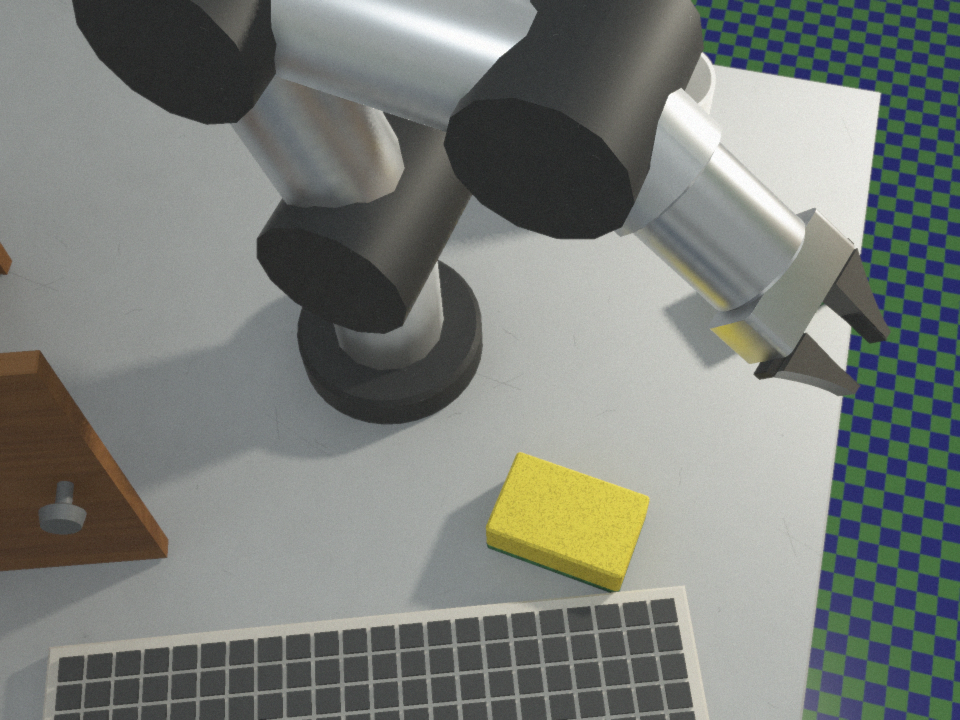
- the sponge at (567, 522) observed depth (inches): 32.5
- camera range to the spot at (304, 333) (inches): 35.8
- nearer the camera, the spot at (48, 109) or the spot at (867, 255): spot at (48, 109)
